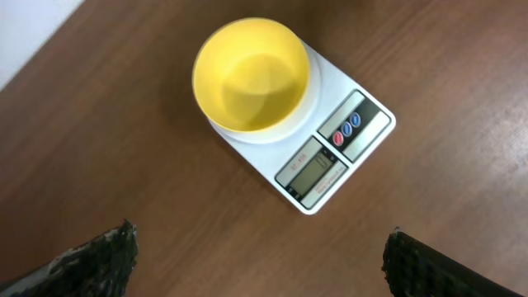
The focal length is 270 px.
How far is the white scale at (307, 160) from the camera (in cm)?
31.6
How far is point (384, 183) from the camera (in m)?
0.31
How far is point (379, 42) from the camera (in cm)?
33.4
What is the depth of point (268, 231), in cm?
32.5
